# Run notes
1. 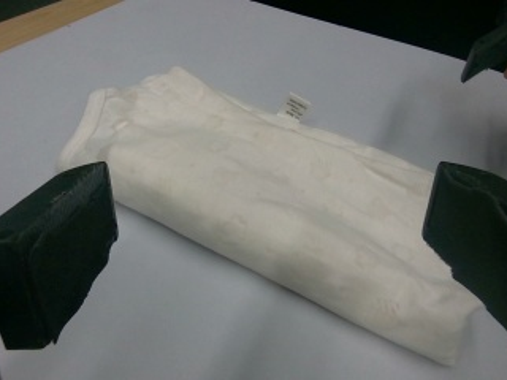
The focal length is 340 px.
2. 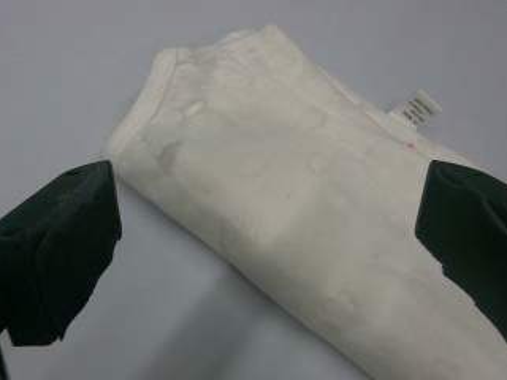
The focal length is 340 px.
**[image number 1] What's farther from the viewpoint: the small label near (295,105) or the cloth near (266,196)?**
The farther one is the small label.

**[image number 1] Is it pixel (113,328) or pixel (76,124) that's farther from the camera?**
Pixel (76,124) is further away.

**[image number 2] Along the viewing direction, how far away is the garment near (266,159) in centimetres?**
About 15.6 cm from the camera.

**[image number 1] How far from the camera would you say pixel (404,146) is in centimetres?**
Maybe 28.5 cm.

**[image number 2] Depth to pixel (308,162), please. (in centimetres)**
It's 16.4 cm away.

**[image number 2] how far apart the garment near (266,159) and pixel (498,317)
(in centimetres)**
It's about 10.5 cm.

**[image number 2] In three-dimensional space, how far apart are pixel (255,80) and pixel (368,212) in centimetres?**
Straight line: 9.4 cm.

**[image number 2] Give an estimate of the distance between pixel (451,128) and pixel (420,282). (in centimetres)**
Somewhere around 13.1 cm.

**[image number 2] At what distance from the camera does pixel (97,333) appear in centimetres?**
Estimated at 13.4 cm.

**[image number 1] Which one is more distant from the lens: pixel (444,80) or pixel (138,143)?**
It would be pixel (444,80).

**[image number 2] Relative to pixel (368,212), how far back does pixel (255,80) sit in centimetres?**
by 3.4 cm

